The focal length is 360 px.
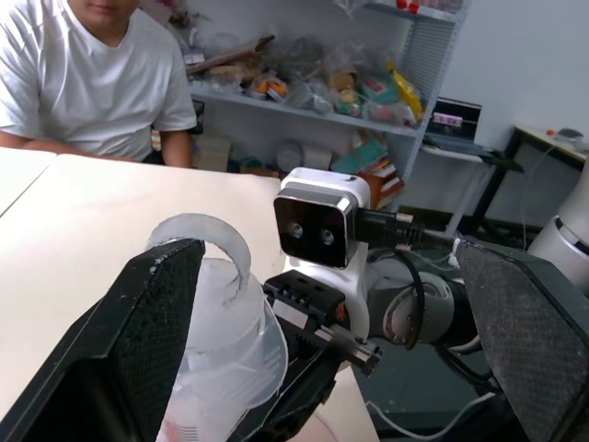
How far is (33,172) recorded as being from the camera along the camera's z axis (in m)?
0.540

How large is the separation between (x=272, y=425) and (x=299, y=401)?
15mm

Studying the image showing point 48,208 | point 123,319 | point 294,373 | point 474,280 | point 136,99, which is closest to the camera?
point 123,319

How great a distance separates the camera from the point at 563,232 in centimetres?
30.4

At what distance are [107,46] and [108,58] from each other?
0.091 ft

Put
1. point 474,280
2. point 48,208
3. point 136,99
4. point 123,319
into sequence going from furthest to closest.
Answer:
point 136,99 > point 48,208 > point 474,280 > point 123,319

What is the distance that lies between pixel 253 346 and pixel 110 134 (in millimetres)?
1004

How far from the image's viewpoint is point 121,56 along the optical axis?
871 mm

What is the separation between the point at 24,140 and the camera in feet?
2.645

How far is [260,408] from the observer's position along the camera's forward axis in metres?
0.141

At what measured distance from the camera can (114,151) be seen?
0.995 metres

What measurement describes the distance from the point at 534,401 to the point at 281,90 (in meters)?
1.541

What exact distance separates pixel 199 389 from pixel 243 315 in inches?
1.10

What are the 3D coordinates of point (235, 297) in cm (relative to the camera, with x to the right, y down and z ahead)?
(-2.0, 2.4, 11.7)

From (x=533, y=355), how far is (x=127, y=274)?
81mm

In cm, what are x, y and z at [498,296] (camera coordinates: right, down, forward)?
(4.6, 1.7, 8.2)

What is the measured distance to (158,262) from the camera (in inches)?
2.93

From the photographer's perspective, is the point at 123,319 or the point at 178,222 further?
the point at 178,222

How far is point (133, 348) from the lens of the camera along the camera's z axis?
62mm

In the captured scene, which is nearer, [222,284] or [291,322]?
[222,284]

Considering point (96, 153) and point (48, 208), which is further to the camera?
point (96, 153)

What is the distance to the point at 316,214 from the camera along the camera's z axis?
0.613 ft

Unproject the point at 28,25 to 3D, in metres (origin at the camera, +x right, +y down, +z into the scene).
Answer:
(-0.566, -0.417, 0.754)
